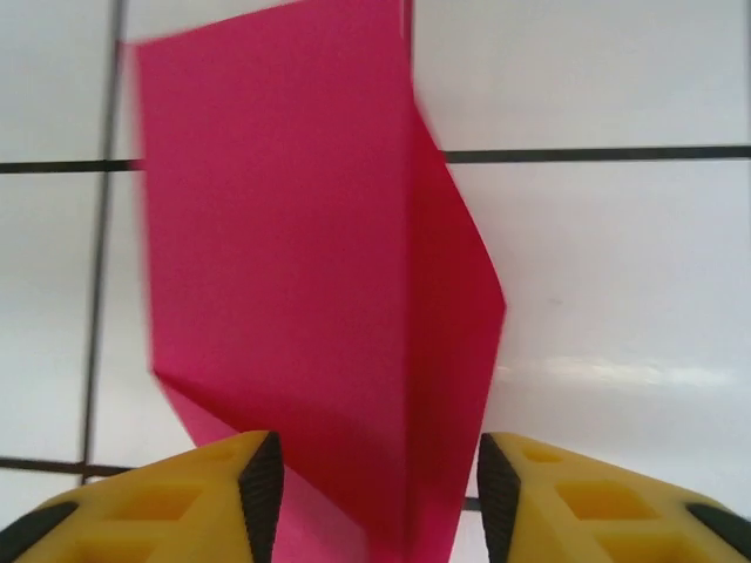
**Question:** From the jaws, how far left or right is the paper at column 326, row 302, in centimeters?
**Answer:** 1.5 centimeters to the left.

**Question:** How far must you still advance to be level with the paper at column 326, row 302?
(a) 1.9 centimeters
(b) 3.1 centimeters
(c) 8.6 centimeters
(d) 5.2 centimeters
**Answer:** (d) 5.2 centimeters

